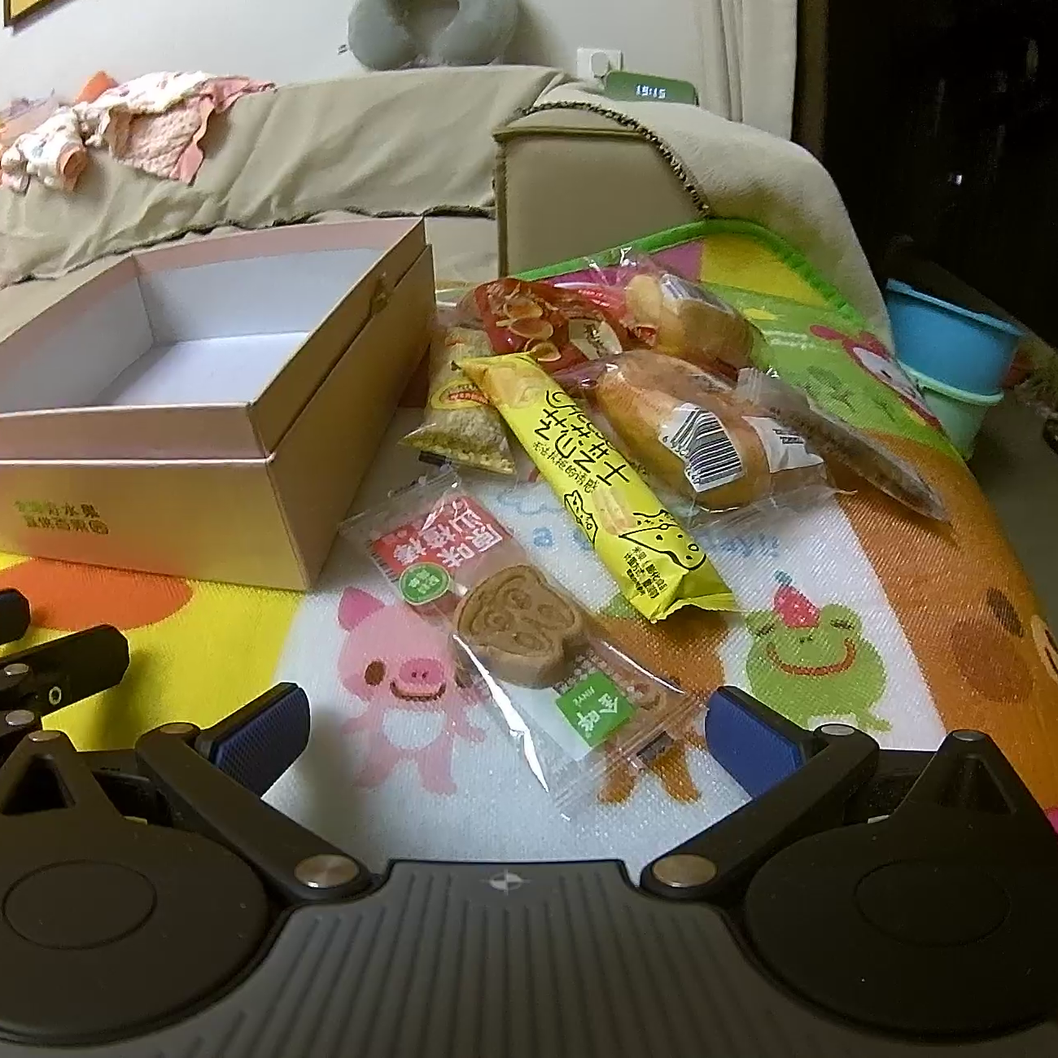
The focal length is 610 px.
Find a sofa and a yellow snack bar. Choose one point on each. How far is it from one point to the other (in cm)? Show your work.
Sofa: pixel (335, 163), depth ≈ 87.3 cm
Yellow snack bar: pixel (604, 489), depth ≈ 18.5 cm
Gap in the image plane ≈ 72.7 cm
Depth gap = 87.3 - 18.5 = 68.8 cm
Straight-line distance = √(gap in the image plane² + depth gap²) = √(72.7² + 68.8²) = 100.1 cm
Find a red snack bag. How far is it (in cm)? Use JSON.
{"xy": [547, 326], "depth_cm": 27.4}
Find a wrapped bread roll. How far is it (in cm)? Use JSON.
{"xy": [693, 432], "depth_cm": 19.1}
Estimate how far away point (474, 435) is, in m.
0.21
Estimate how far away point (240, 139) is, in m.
0.85
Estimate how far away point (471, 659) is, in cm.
16.6
